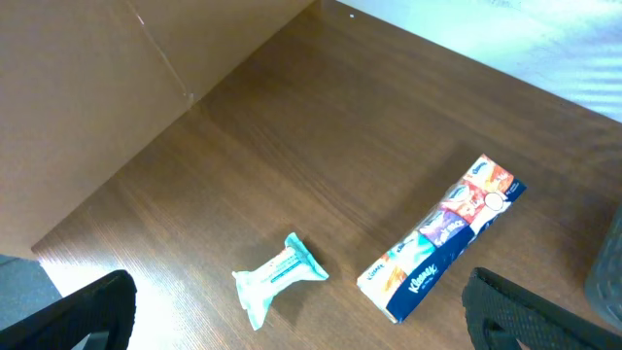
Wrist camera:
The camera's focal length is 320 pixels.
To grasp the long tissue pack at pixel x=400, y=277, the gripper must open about 6.2 cm.
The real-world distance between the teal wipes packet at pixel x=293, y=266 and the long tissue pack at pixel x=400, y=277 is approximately 14.4 cm.
